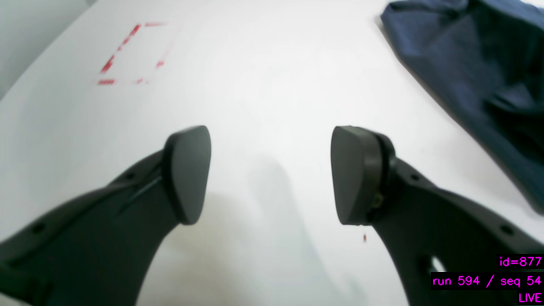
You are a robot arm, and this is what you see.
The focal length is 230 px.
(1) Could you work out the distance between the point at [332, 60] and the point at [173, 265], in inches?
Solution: About 10 in.
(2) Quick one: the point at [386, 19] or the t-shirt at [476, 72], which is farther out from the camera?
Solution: The point at [386, 19].
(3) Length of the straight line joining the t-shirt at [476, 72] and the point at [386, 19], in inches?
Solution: About 5 in.
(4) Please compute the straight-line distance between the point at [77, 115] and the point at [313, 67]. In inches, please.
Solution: About 11 in.
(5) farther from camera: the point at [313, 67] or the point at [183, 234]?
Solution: The point at [313, 67].
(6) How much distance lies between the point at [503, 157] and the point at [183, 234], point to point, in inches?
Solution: About 10 in.
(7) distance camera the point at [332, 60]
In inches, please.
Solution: About 11 in.
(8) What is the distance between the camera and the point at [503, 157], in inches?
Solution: About 7 in.
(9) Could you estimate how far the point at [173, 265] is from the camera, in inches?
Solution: About 6 in.
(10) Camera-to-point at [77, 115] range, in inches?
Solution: About 10 in.
